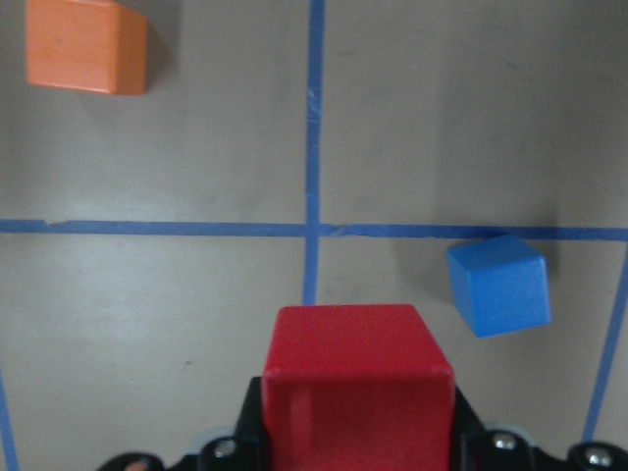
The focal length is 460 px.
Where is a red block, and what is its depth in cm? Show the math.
Location: (358, 388)
Edge pixels: (262, 388), (453, 388)
Span in the image = 453 - 262 = 191 px
True span ≈ 5.0 cm
Distance from the camera = focal length * true span / span in the image = 460 * 5.0 / 191 = 12.0 cm
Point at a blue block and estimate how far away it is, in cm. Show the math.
Location: (497, 275)
Edge pixels: (454, 294), (547, 275)
Span in the image = sqrt((547 - 454)^2 + (294 - 275)^2) = 95 px
True span ≈ 6.2 cm
Distance from the camera = focal length * true span / span in the image = 460 * 6.2 / 95 = 30.0 cm
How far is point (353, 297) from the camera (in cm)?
34.2
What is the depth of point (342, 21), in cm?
28.9
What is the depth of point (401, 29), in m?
0.291
